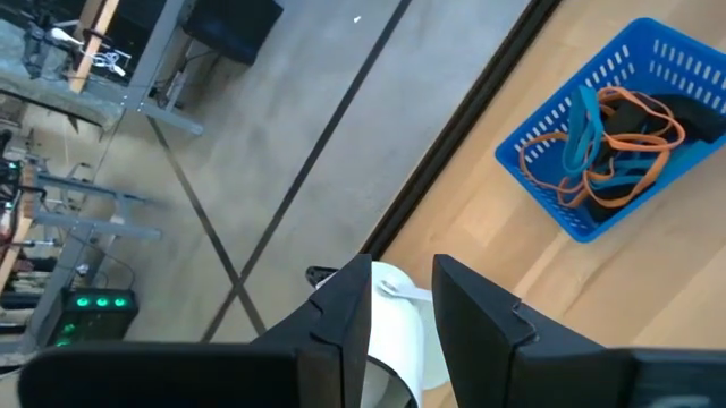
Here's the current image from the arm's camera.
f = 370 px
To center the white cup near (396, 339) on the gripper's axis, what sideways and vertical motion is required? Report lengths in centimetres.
1.1 centimeters right / 12.4 centimeters down
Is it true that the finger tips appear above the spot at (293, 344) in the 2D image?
Yes
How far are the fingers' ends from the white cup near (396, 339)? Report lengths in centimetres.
Approx. 17.3 centimeters
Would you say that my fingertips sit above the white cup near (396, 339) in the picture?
Yes
